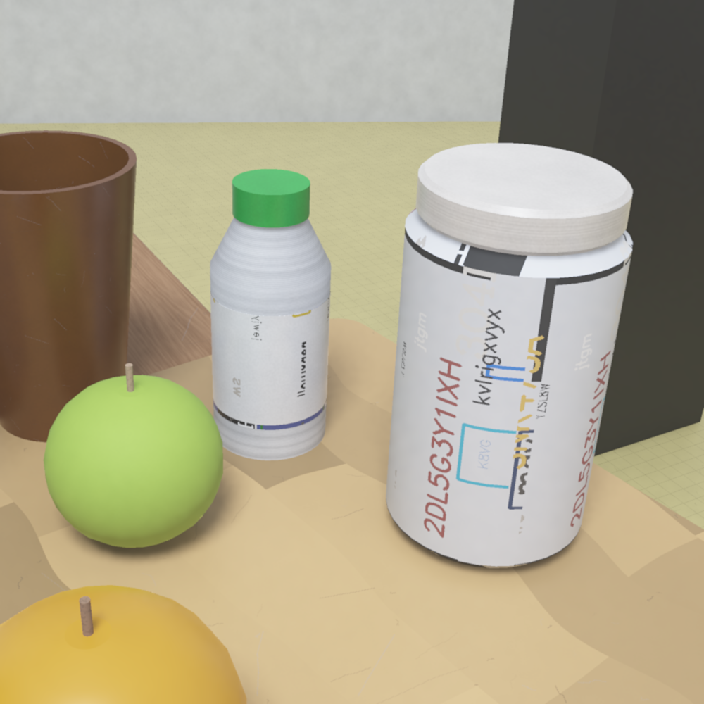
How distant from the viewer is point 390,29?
3.11 meters

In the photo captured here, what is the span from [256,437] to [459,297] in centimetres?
13.5

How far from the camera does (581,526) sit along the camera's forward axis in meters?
0.40

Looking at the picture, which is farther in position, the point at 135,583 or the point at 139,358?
the point at 139,358

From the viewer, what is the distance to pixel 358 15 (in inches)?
121.01

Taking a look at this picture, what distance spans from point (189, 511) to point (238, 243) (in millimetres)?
104

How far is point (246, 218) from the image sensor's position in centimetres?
39.4

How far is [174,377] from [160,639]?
9.83 inches

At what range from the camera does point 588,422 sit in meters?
0.36

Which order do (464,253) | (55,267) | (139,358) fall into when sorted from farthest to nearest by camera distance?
(139,358)
(55,267)
(464,253)

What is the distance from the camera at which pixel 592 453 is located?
372mm

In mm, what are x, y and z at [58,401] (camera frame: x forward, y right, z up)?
(426, -120, -20)

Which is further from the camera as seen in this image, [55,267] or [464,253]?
[55,267]

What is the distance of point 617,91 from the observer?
132.6cm

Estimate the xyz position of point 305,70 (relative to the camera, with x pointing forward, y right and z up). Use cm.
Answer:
(312.6, -13.8, 84.5)

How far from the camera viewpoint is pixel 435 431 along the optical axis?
354mm

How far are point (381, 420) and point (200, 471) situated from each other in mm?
123

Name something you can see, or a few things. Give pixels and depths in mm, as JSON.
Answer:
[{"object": "bottle", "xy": [270, 320], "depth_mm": 401}, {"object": "jar", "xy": [504, 348], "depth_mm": 329}]
